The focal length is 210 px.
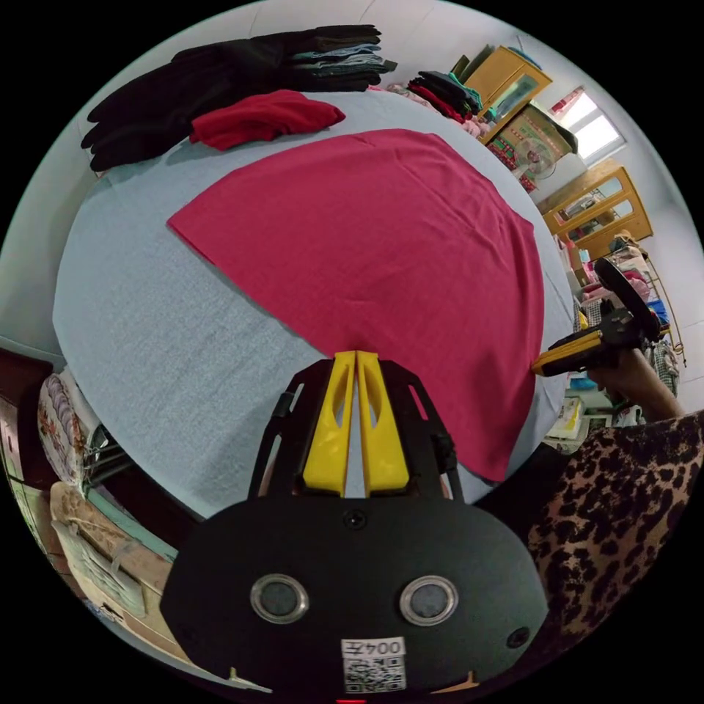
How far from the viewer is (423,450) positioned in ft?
0.223

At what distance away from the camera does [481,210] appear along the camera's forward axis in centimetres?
26.5

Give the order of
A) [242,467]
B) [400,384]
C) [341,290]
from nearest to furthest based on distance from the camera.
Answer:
[400,384] → [242,467] → [341,290]

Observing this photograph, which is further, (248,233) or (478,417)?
(478,417)

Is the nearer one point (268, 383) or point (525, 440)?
point (268, 383)

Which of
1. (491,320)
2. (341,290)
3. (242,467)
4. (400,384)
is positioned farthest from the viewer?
(491,320)

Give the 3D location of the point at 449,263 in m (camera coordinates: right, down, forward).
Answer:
(0.112, -0.111, 0.216)

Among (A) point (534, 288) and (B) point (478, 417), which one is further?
(A) point (534, 288)

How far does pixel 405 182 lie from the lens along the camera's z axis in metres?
0.222

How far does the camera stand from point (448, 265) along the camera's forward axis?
0.215 meters

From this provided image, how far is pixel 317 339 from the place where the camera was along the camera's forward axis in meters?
0.160

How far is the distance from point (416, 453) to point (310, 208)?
225mm

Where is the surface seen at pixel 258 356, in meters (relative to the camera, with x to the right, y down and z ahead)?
(-0.073, -0.001, 0.148)

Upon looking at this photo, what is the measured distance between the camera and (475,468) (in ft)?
0.618

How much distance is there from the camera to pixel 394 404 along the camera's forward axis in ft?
0.283

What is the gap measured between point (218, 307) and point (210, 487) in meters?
0.145

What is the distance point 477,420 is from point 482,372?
5.4cm

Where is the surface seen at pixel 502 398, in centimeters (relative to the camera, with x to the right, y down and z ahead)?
(18.2, 5.0, 21.3)

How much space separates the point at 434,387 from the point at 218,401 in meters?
0.184

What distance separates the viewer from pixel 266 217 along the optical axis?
0.531 ft

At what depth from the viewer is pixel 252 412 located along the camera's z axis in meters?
0.141

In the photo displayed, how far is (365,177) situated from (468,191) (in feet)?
0.696

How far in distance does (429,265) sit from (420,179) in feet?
0.564
